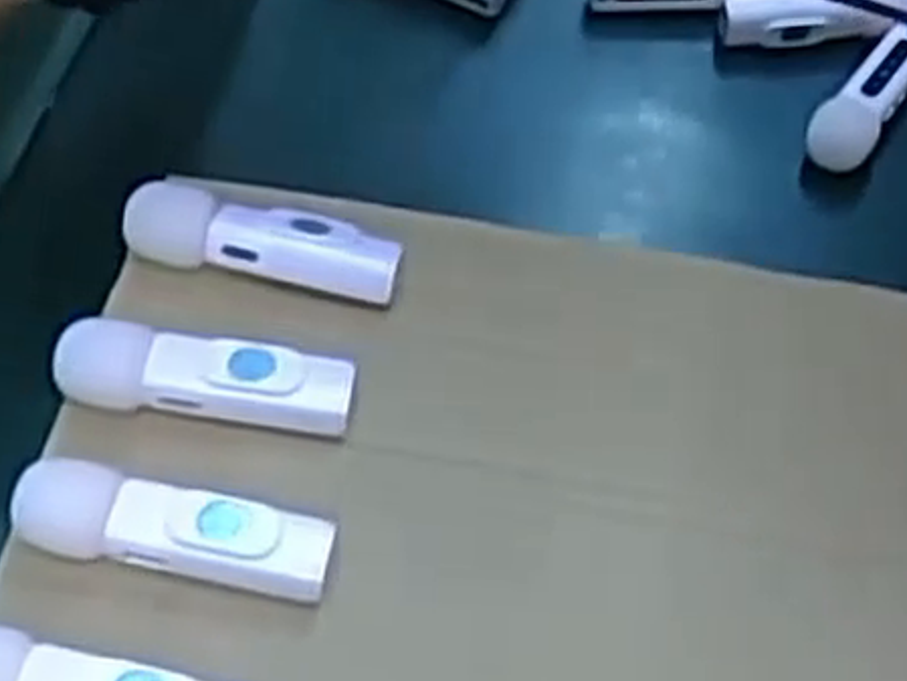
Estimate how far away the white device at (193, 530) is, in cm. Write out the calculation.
Opposite edges: (11, 499), (329, 565)
True size: about 6.7 cm
Size in pixels = sqrt((329 - 11)^2 + (565 - 499)^2) = 325 px
Focal length: about 1490 px
Depth = focal length * true size / size in pixels = 1490 * 6.7 / 325 = 30.7 cm
